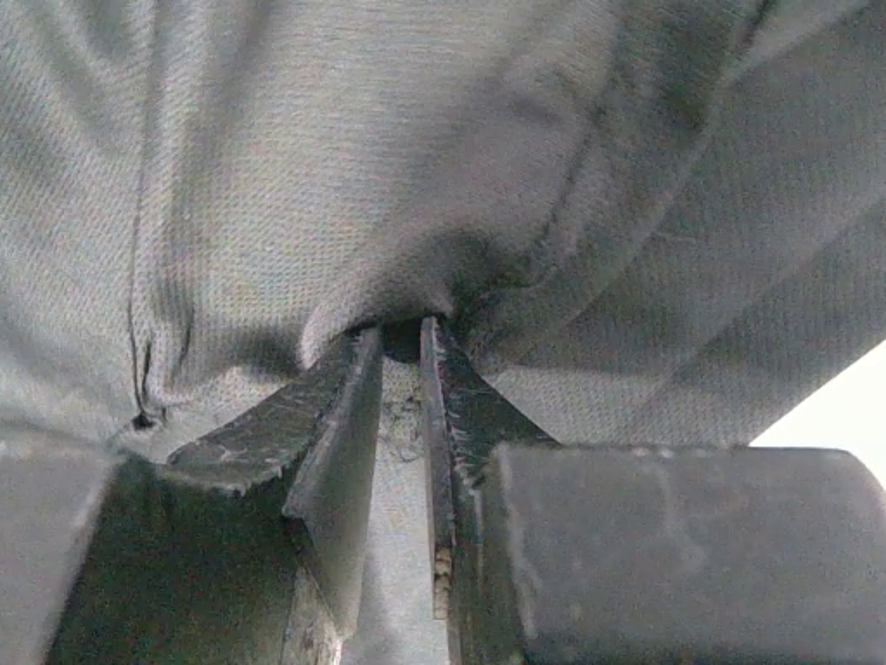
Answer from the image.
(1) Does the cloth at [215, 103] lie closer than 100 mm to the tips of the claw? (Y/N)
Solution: Y
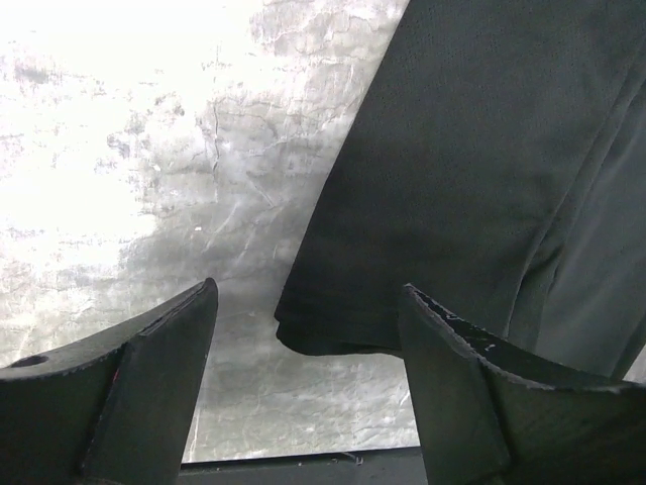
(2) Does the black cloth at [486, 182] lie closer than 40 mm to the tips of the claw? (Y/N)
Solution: N
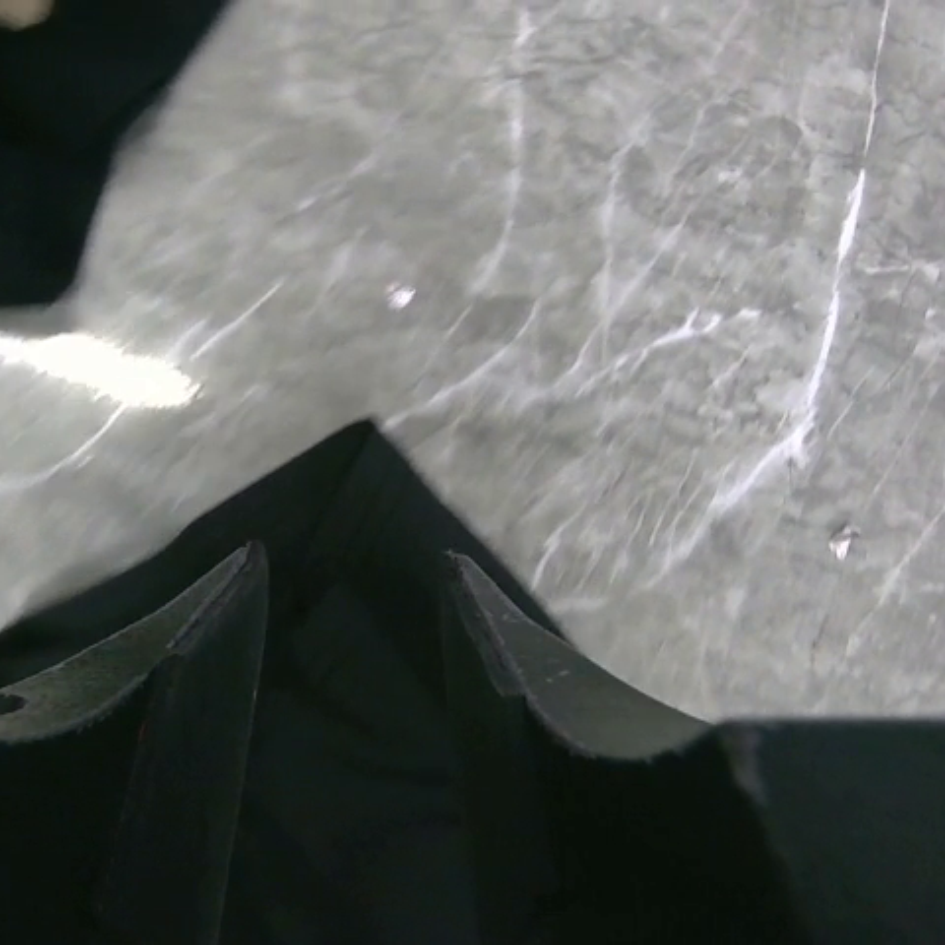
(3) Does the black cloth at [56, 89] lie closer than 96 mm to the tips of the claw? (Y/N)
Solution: N
